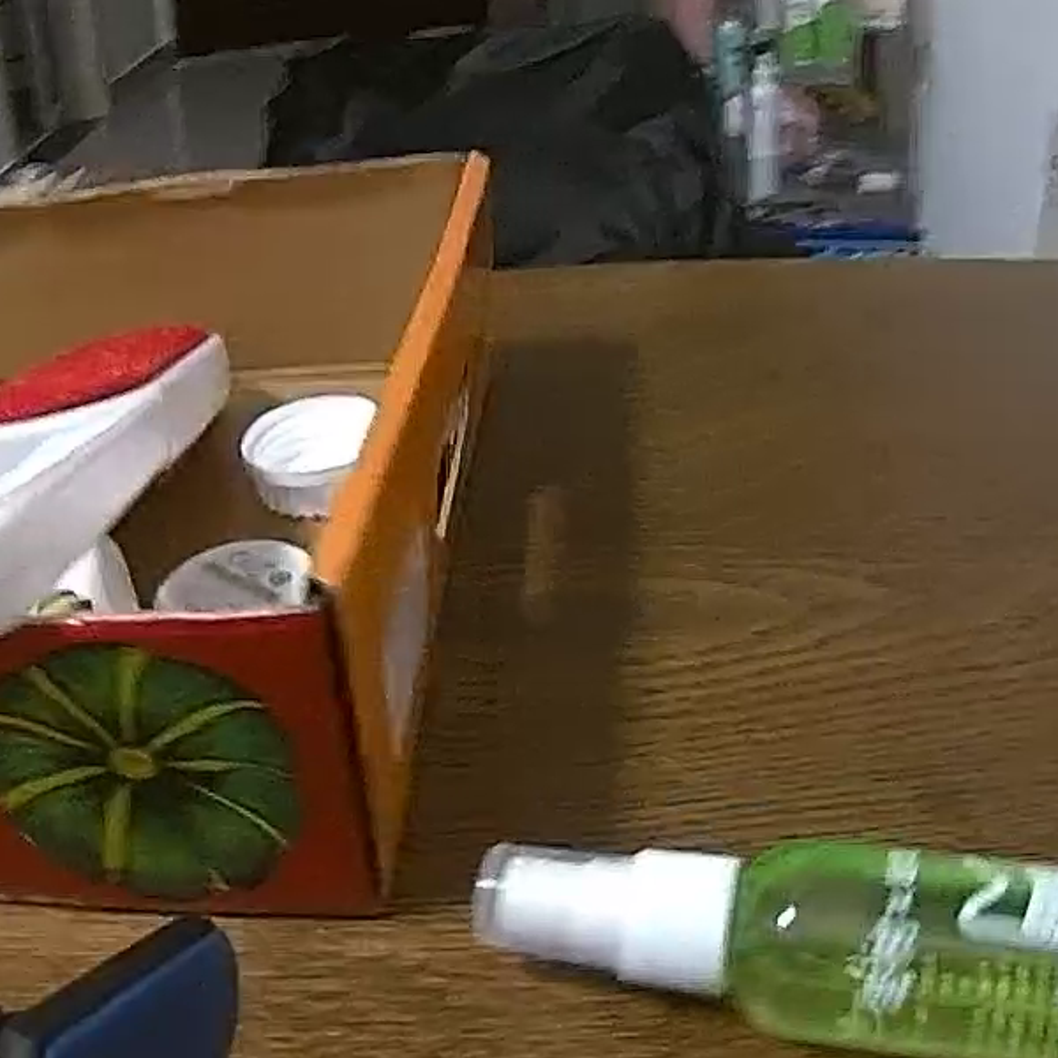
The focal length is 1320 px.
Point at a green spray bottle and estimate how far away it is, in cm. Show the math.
Position in the image: (907, 953)
Opposite edges: (872, 1049), (892, 849)
Size in the image = sqrt((892 - 872)^2 + (1049 - 849)^2) = 201 px
Physical size ≈ 3.0 cm
Depth = focal length * physical size / size in the image = 1320 * 3.0 / 201 = 19.7 cm
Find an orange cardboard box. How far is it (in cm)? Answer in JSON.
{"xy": [113, 762], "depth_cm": 19.9}
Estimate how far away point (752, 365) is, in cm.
40.3
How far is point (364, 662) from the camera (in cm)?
20.4
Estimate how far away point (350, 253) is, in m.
0.377
